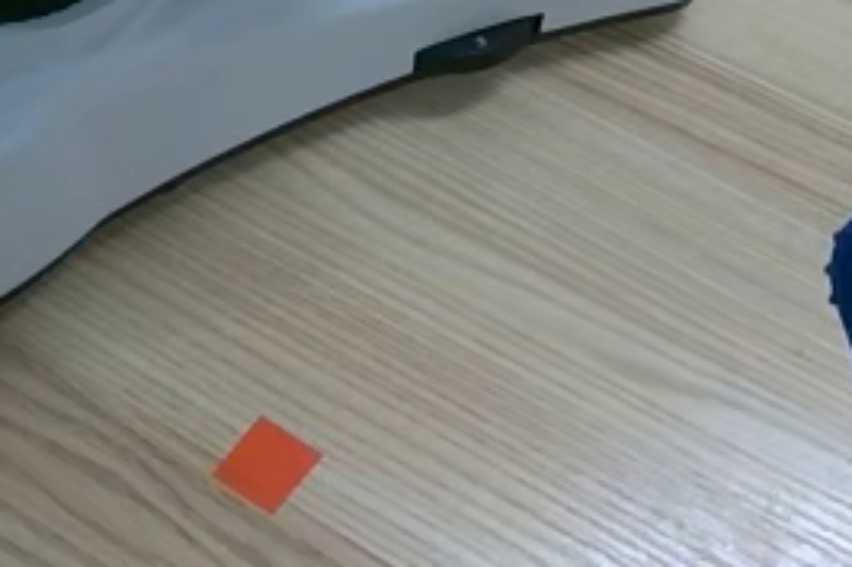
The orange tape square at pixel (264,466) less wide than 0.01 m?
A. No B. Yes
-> A
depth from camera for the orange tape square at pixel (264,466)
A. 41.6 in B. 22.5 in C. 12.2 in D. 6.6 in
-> C
